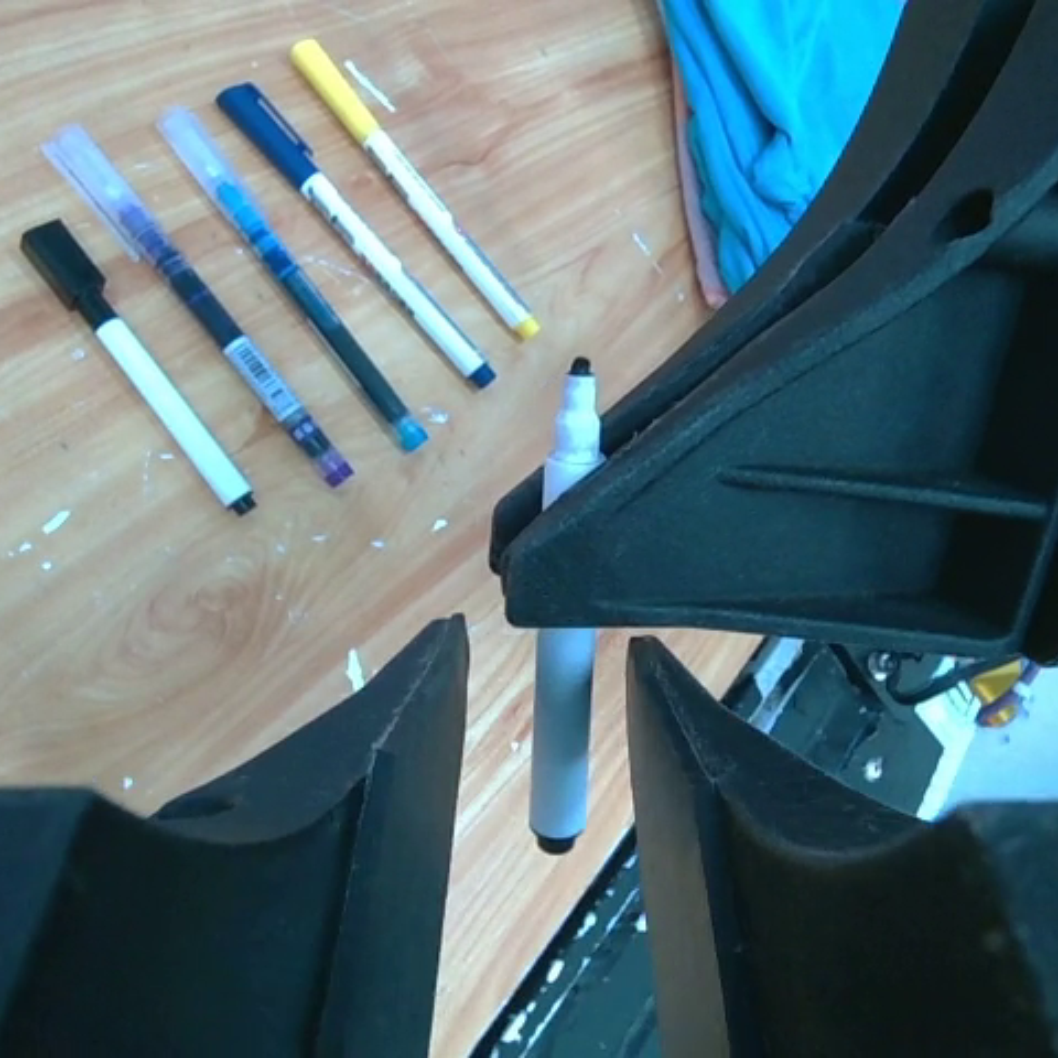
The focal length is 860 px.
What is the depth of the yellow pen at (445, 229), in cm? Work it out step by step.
True span ~ 14.2 cm
Edge pixels: (298, 43), (530, 337)
Span in pixels = sqrt((530 - 298)**2 + (337 - 43)**2) = 375 px
Distance from the camera = focal length * true span / span in pixels = 860 * 14.2 / 375 = 32.6 cm
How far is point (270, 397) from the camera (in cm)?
28.7
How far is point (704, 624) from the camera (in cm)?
13.2
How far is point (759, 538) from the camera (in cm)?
13.1
